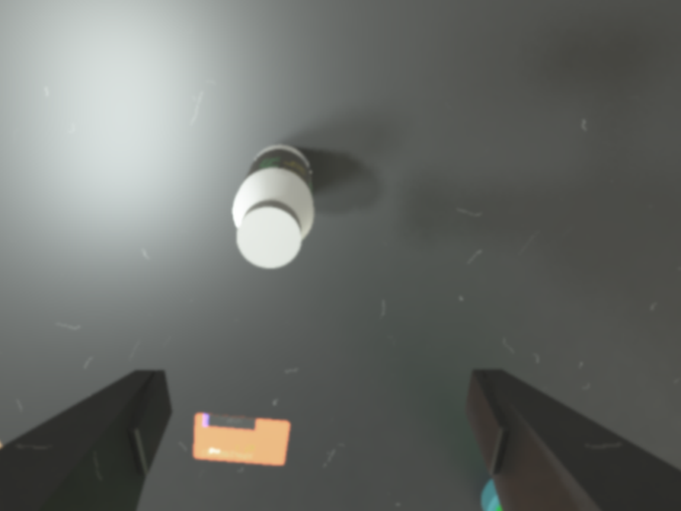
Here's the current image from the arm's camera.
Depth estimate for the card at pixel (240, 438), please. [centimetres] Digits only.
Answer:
42.9
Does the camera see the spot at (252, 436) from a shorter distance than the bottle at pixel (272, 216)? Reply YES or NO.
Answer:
NO
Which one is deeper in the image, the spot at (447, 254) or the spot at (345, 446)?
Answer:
spot at (345, 446)
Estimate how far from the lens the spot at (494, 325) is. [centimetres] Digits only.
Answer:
40.2
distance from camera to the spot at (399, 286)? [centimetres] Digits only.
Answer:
38.2
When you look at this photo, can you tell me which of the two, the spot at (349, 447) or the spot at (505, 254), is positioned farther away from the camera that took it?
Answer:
spot at (349, 447)
